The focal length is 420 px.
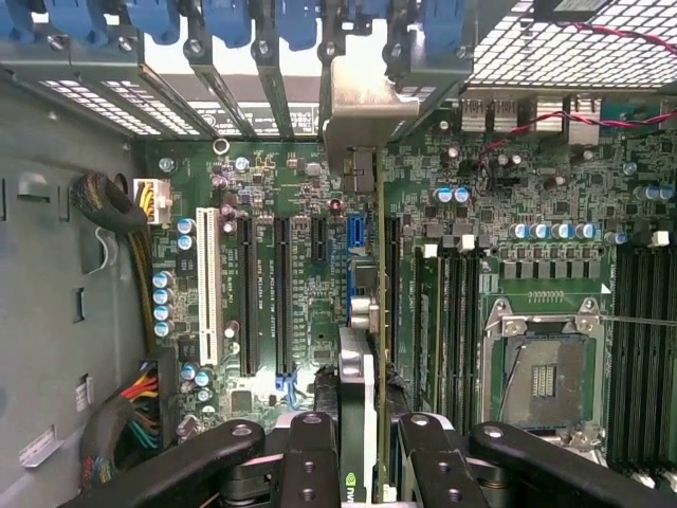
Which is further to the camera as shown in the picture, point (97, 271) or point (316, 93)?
point (97, 271)

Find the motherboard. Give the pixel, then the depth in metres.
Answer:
(318, 212), 0.239 metres

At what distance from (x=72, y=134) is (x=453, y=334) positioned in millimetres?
217

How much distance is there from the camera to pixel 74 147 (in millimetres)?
174

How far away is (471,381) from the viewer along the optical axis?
0.818ft

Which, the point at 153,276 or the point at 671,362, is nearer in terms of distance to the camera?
the point at 153,276

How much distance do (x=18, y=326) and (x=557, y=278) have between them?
0.265m

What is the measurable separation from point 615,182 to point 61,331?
299mm

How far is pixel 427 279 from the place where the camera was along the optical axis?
238mm

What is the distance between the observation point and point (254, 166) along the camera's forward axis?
235mm

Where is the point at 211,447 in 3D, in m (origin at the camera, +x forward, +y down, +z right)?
(0.091, 0.041, -0.028)

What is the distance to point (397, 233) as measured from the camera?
0.235m

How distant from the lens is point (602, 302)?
9.92 inches

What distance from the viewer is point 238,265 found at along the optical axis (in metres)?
0.236

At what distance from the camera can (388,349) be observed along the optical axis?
0.245 metres

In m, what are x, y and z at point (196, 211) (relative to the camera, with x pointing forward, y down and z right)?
(0.234, -0.027, -0.080)

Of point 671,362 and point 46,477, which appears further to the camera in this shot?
point 671,362

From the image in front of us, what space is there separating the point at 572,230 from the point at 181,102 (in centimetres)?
22.3

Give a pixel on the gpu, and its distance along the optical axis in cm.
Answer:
(359, 370), 13.1 cm
